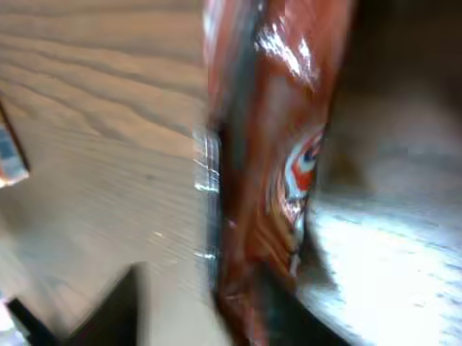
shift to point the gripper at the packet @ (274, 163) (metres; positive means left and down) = [-0.024, -0.037]
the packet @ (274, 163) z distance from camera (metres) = 0.086
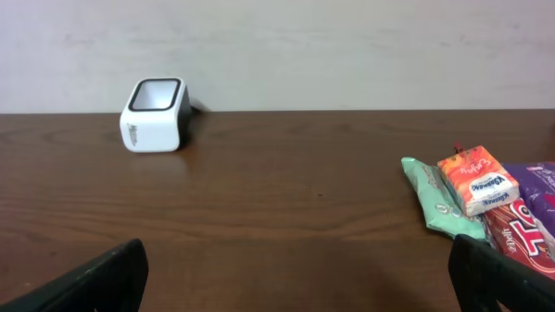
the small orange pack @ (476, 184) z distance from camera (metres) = 0.311
